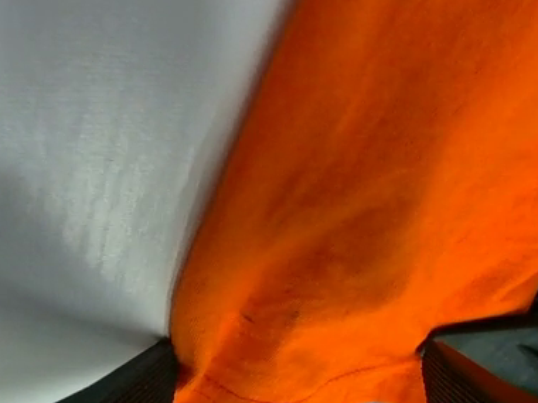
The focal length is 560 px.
Could you tell me how far to the left or right the orange cloth seen at (466, 94) is from the fingers, in m? A rough figure will do.
Right: 0.03 m.
